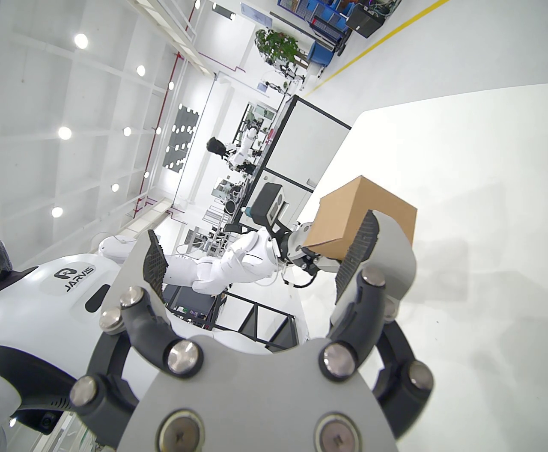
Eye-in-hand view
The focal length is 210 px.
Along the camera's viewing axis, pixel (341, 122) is 40.0 inches out.
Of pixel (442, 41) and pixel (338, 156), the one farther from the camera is pixel (442, 41).
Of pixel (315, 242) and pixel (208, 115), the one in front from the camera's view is pixel (315, 242).
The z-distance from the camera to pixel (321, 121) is 39.5 inches.
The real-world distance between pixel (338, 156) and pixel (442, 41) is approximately 68.5 inches.
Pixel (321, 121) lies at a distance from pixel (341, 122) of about 4.0 inches.
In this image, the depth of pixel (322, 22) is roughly 146.4 inches.
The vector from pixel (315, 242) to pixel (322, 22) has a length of 205.6 inches.
